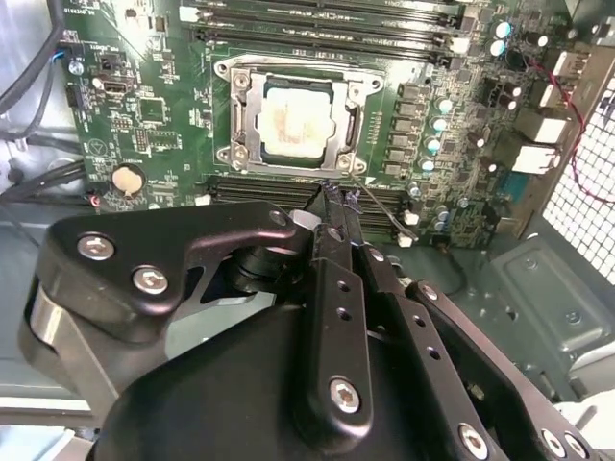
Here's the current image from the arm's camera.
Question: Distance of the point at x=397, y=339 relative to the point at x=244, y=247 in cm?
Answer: 4.6 centimetres

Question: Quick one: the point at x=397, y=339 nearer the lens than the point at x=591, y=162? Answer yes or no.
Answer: yes

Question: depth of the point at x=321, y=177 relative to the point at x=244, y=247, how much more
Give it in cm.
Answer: 16.3 centimetres

